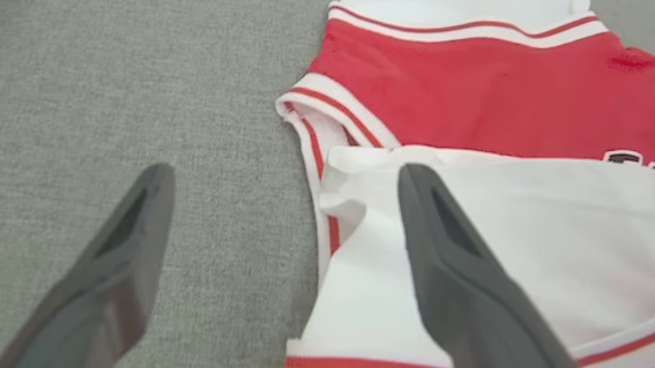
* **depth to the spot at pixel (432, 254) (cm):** 8.4
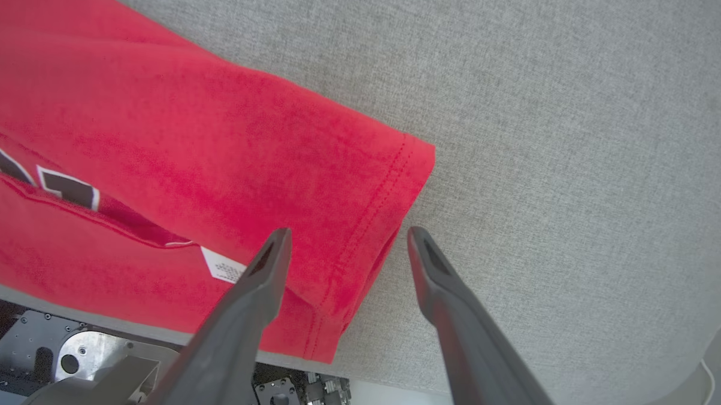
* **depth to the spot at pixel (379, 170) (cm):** 13.5
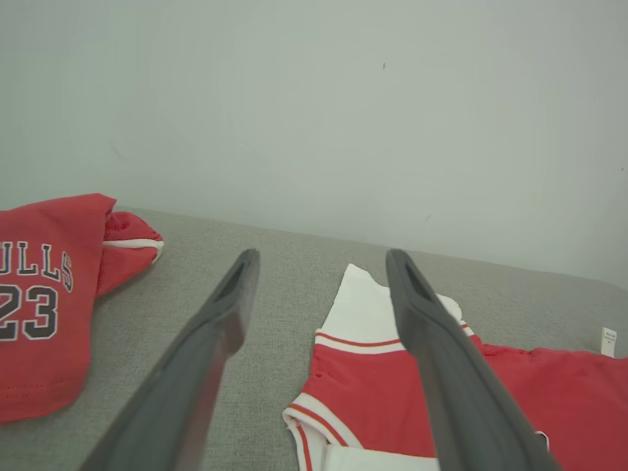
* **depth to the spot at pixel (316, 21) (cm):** 45.2
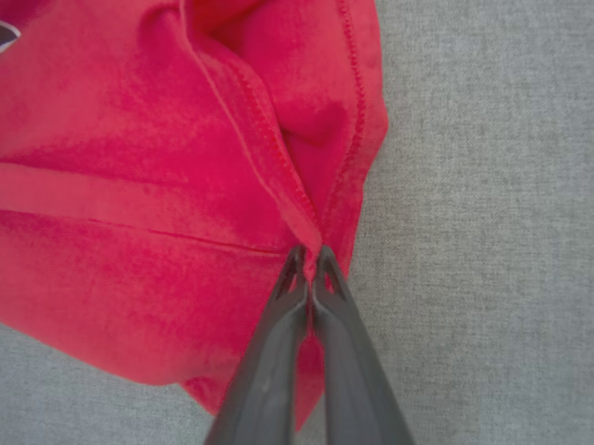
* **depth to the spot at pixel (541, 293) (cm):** 9.5
